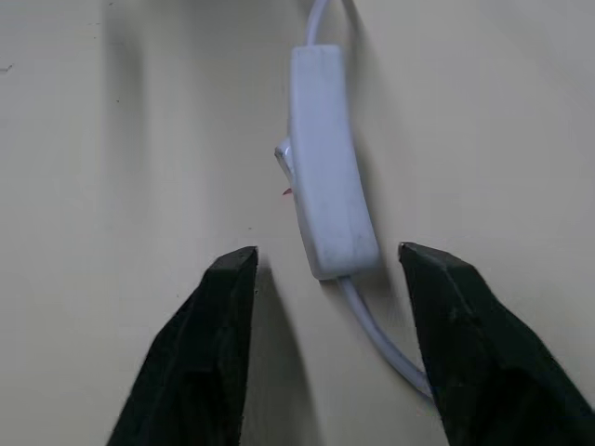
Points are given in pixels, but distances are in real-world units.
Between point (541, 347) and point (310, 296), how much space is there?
0.059 metres

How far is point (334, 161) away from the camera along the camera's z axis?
0.316ft

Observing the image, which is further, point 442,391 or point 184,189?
point 184,189

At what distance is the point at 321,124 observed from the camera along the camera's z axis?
0.099 meters

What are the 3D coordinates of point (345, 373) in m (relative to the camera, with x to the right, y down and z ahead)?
(0.014, 0.041, 0.100)

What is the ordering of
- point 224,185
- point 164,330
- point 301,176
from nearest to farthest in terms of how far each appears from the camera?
1. point 164,330
2. point 301,176
3. point 224,185

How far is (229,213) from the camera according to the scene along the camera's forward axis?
123 mm

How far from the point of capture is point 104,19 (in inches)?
6.56

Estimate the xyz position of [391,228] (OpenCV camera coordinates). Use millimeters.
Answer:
(31, 2, 116)

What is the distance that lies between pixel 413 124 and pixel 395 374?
8.6cm

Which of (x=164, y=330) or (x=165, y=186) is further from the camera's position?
(x=165, y=186)

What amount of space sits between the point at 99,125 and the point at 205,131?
0.146 ft

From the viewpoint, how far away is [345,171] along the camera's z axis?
9.6 cm

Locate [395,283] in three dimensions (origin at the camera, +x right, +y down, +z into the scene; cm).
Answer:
(3.1, 1.8, 10.9)

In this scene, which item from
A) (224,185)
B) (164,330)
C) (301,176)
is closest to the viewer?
(164,330)

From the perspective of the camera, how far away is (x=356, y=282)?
0.363 feet

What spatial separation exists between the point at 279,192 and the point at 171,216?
0.123 ft

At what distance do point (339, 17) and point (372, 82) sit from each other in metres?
0.038

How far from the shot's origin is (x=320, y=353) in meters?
0.102

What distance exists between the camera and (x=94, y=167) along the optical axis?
136 millimetres

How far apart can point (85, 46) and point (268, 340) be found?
0.499ft

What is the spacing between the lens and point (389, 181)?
0.405 ft
